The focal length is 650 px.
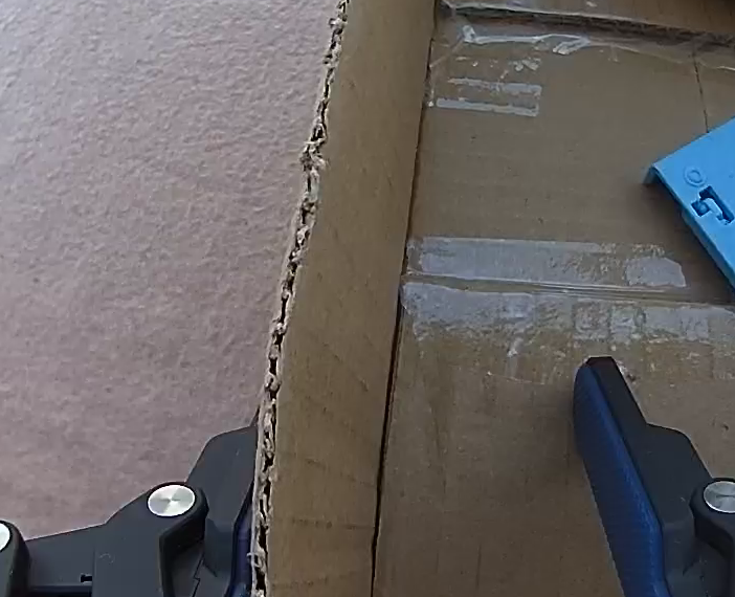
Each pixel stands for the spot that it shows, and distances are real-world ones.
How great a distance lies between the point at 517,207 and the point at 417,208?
0.023 m

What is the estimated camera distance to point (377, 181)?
11.4 cm

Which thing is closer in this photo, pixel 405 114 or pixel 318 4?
pixel 405 114

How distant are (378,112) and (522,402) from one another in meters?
0.064

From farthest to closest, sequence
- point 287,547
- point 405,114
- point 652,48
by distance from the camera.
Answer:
point 652,48 → point 405,114 → point 287,547

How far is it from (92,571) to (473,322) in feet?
0.295

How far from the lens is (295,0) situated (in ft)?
0.585

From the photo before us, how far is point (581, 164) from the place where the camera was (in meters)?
0.147

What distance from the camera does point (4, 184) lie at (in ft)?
0.528

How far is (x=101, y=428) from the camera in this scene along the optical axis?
13.6 cm

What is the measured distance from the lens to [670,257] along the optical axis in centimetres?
13.6

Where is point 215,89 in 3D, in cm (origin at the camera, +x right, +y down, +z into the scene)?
(-4.3, -5.6, 16.7)

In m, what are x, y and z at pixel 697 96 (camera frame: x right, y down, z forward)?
(0.089, -0.053, 0.152)

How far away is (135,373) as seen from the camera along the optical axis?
14.0 centimetres

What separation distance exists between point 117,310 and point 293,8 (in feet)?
0.331

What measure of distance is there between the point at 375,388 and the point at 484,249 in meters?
0.042

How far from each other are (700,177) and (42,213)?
16.8cm

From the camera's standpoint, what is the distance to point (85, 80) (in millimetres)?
173

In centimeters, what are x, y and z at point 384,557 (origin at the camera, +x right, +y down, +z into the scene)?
(0.2, 5.0, 11.8)

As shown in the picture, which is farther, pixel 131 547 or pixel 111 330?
pixel 111 330

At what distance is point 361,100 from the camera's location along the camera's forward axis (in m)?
0.101

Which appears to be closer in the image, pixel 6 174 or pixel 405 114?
pixel 405 114

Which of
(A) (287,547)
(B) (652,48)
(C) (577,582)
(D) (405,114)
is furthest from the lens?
(B) (652,48)
